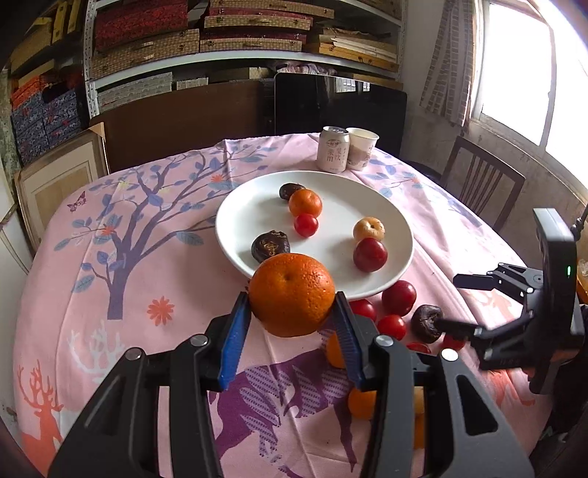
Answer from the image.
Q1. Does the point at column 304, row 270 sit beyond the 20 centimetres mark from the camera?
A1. No.

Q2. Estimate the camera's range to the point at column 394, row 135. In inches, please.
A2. Somewhere near 51.7 inches.

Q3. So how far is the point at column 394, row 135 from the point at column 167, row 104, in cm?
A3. About 138.6 centimetres, straight-line.

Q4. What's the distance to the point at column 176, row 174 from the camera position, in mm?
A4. The depth is 412 millimetres.

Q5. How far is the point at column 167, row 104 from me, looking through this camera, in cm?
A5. Estimated at 78.6 centimetres.

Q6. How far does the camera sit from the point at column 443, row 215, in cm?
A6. About 35.7 centimetres from the camera.

